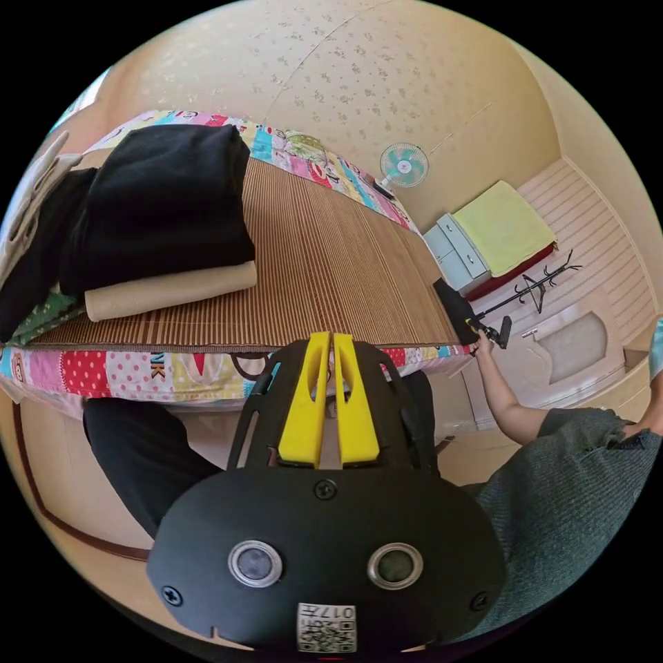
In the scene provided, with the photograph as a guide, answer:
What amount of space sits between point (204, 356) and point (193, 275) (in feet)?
0.465

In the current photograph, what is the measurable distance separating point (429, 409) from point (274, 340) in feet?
1.724

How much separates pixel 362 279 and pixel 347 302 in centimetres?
15.0

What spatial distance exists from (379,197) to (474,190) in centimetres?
160.7

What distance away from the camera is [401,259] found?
0.925m

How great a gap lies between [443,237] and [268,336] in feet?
8.327

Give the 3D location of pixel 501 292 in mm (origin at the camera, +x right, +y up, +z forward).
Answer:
(2096, 567, 1851)

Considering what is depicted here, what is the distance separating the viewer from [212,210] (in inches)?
8.17

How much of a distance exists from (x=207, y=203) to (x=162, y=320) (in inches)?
8.56

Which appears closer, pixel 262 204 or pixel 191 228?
pixel 191 228

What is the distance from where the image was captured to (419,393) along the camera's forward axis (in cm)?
61.1

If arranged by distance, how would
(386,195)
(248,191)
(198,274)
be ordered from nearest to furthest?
(198,274) < (248,191) < (386,195)

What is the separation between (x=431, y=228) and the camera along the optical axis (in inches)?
83.85

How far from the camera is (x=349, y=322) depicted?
52.9 centimetres

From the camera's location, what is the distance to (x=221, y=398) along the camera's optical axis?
0.317m

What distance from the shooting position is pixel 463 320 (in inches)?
35.03

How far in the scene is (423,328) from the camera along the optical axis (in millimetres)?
757

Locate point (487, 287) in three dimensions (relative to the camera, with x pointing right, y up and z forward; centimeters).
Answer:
(188.1, 61.3, 188.9)

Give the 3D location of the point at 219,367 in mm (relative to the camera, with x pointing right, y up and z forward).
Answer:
(-202, -51, 310)

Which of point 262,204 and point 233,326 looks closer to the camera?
point 233,326

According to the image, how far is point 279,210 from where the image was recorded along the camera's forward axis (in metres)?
0.584

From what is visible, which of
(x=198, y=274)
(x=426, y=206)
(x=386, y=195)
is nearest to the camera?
(x=198, y=274)

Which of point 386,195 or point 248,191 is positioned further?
point 386,195
